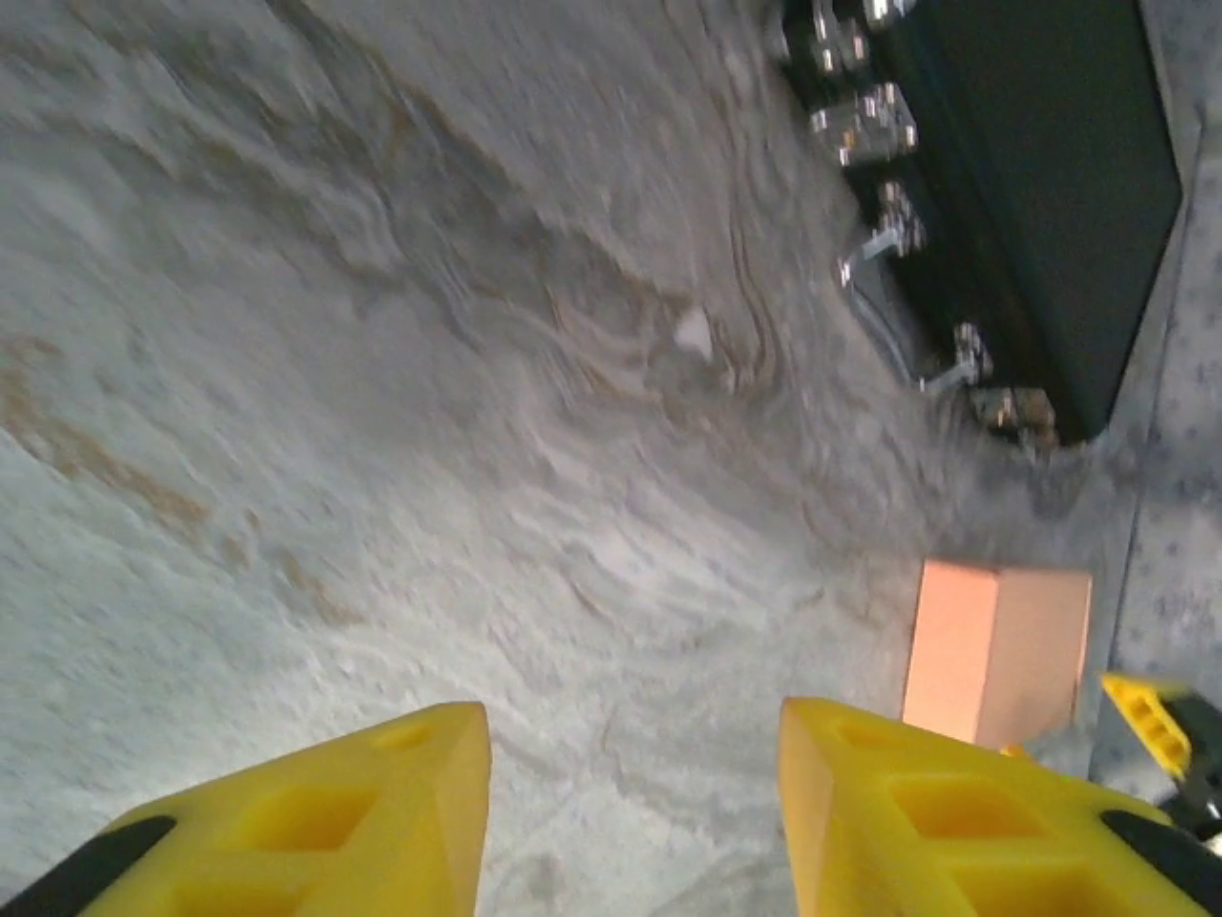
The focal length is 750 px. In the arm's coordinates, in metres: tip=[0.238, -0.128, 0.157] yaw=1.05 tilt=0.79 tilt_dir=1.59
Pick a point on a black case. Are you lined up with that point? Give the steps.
Black case: at (1024, 144)
Where the gripper would land if lowered vertically: (281, 561)
Offset right in the picture ≈ 0.293 m
Offset up in the picture ≈ 0.154 m
Picture right, in the arm's axes = (cos(yaw), sin(yaw)) = (cos(1.05), sin(1.05)) = (0.498, 0.867)
Picture up, in the arm's axes = (-sin(yaw), cos(yaw)) = (-0.867, 0.498)
Move = offset right · picture right + offset up · picture up = 0.293 · (0.498, 0.867) + 0.154 · (-0.867, 0.498) = (0.012, 0.331) m
Goal = tip + move = (0.238, -0.128) + (0.012, 0.331) = (0.250, 0.203) m
Distance to move = √(0.012² + 0.331²) = 0.331 m
Lined up (within 0.02 m)? 0.331 ≥ 0.02, so no
